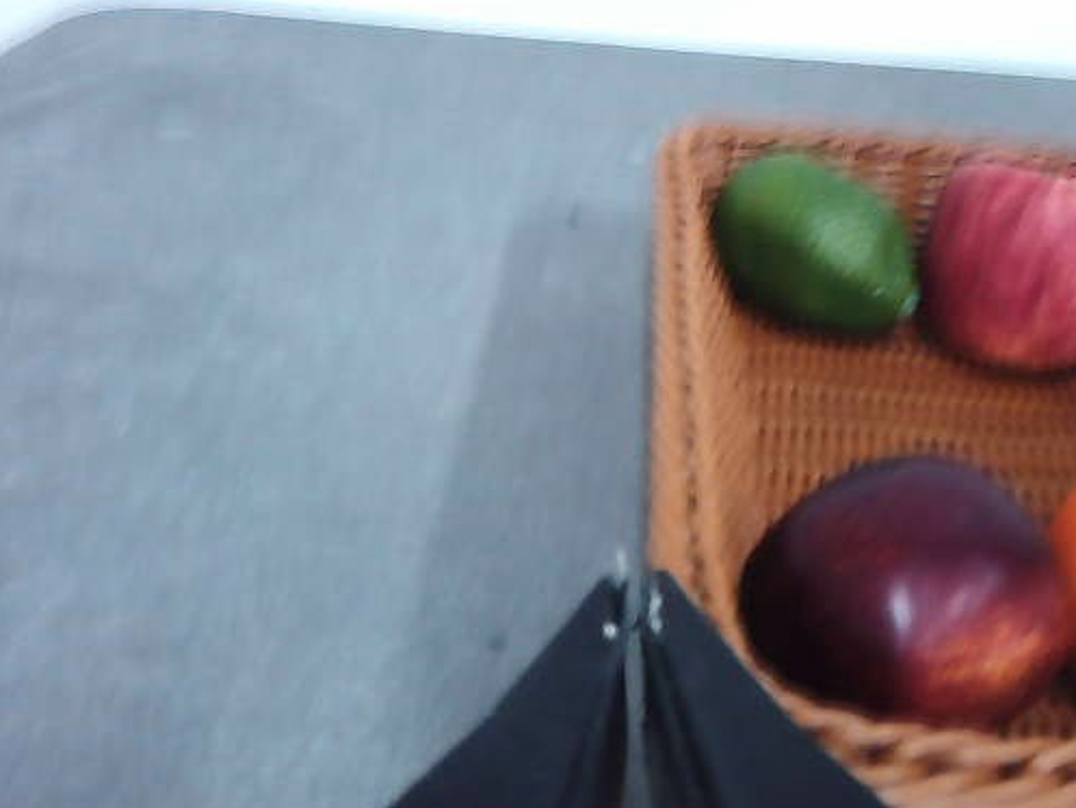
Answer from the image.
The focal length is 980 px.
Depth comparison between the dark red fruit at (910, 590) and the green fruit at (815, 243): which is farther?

The green fruit.

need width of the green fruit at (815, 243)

0.058 m.

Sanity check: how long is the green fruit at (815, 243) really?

0.081 m.

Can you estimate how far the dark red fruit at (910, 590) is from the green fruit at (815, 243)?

0.173 m.

